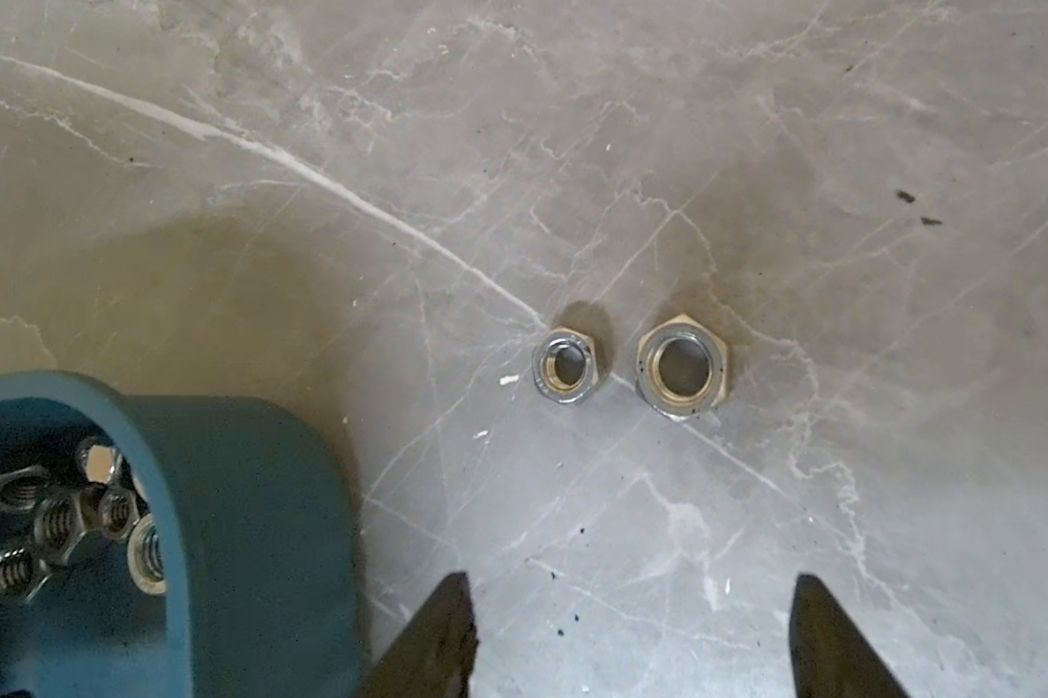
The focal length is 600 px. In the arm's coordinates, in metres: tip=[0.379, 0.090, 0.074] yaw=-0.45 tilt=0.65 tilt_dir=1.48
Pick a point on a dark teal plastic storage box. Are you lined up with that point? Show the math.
Dark teal plastic storage box: pixel (199, 680)
Going straight down, the gripper lands at: (684, 504)
Error right in the image ≈ -0.091 m
Error up in the image ≈ -0.025 m
Image right, in the arm's axes = (cos(yaw), sin(yaw)) = (cos(-0.45), sin(-0.45)) = (0.900, -0.435)
Image up, in the arm's axes = (-sin(yaw), cos(yaw)) = (0.435, 0.900)
Move = error right · image right + error up · image up = -0.091 · (0.900, -0.435) + (-0.025) · (0.435, 0.900) = (-0.093, 0.017) m
New position = tip + move = (0.379, 0.090) + (-0.093, 0.017) = (0.286, 0.107) m
Distance to move = √((-0.093)² + 0.017²) = 0.095 m
Lined up (within 0.02 m)? 0.095 ≥ 0.02, so no
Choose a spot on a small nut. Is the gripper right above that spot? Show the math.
Small nut: pixel (70, 538)
Going straight down, the gripper lands at: (684, 504)
Error right in the image ≈ -0.207 m
Error up in the image ≈ -0.020 m
Image right, in the arm's axes = (cos(yaw), sin(yaw)) = (cos(-0.45), sin(-0.45)) = (0.900, -0.435)
Image up, in the arm's axes = (-sin(yaw), cos(yaw)) = (0.435, 0.900)
Move = error right · image right + error up · image up = -0.207 · (0.900, -0.435) + (-0.020) · (0.435, 0.900) = (-0.195, 0.072) m
New position = tip + move = (0.379, 0.090) + (-0.195, 0.072) = (0.184, 0.162) m
Distance to move = √((-0.195)² + 0.072²) = 0.208 m
Lined up (within 0.02 m)? 0.208 ≥ 0.02, so no
